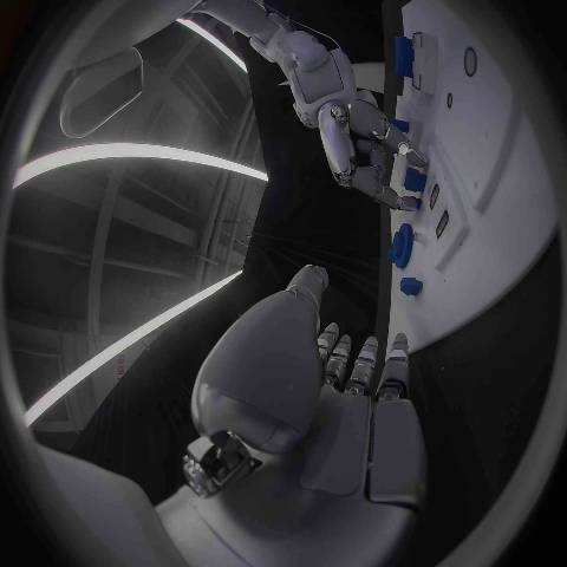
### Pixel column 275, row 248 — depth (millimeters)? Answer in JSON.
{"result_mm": 1365}

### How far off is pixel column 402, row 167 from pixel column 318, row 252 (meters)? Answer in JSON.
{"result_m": 1.013}

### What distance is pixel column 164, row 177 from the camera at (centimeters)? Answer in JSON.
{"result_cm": 161.7}

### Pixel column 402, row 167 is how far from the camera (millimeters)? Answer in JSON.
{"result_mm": 214}

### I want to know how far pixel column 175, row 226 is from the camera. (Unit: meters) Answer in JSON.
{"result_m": 1.813}

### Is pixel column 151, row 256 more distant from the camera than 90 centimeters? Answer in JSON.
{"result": true}

